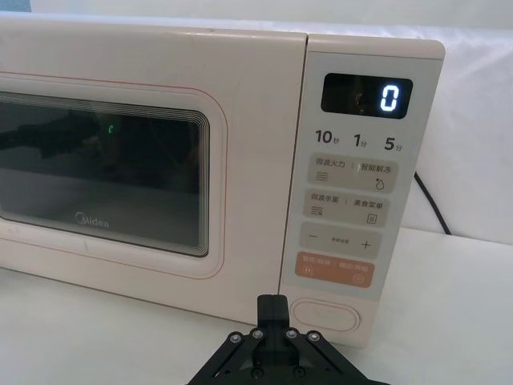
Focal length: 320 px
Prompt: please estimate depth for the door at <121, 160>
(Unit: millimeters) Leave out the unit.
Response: 253

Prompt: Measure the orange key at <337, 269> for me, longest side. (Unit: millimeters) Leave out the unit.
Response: 58

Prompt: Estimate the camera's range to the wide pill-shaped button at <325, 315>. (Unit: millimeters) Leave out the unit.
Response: 257

